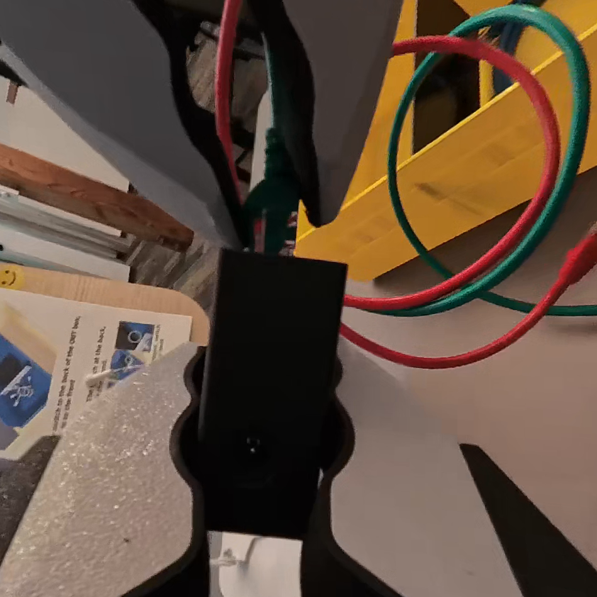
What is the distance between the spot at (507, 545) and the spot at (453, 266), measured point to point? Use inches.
About 14.3 inches.
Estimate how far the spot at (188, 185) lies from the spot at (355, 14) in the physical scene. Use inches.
About 1.5 inches.
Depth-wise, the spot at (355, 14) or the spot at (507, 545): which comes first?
The spot at (507, 545).
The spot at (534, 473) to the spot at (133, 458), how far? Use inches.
About 11.5 inches.
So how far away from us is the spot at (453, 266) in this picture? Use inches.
About 16.5 inches.
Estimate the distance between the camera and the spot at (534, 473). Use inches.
About 12.0 inches.
